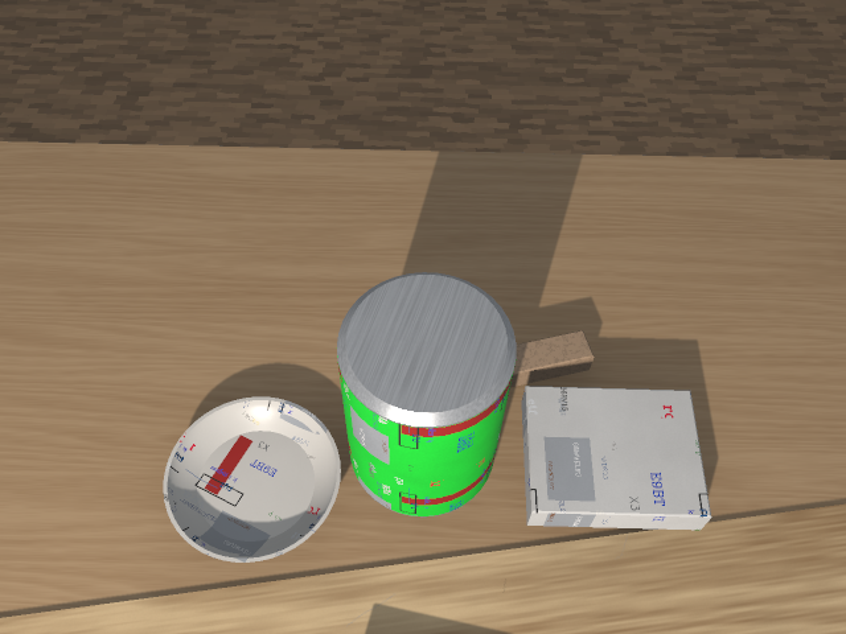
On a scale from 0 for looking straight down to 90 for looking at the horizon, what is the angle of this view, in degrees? 33
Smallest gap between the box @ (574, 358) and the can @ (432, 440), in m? 0.019
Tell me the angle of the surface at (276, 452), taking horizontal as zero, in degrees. 0
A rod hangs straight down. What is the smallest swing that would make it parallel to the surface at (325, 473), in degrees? 48
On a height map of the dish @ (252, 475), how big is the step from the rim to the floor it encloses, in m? 0.012
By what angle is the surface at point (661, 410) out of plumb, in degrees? 90
